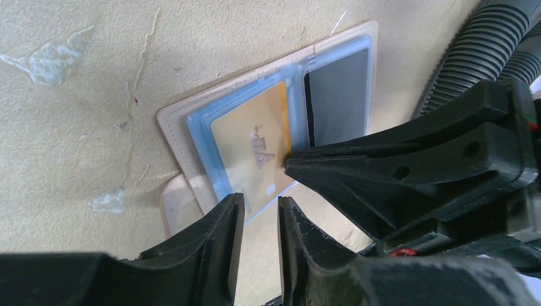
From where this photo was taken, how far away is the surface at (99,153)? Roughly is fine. It's 5 inches away.
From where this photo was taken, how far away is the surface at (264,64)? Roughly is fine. It's 6 inches away.
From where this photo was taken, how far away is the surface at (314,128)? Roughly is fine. It's 8 inches away.
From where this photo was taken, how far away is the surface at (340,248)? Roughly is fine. It's 3 inches away.
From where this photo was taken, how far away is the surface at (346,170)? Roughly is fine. It's 6 inches away.
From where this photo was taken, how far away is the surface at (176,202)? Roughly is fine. It's 7 inches away.
